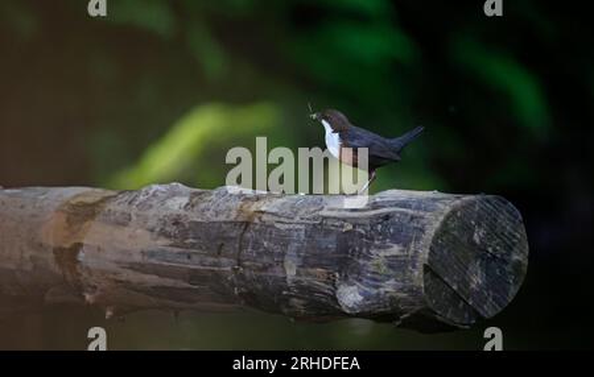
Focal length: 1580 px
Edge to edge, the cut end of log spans 0.18m.
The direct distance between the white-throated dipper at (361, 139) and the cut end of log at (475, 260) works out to 0.38m.
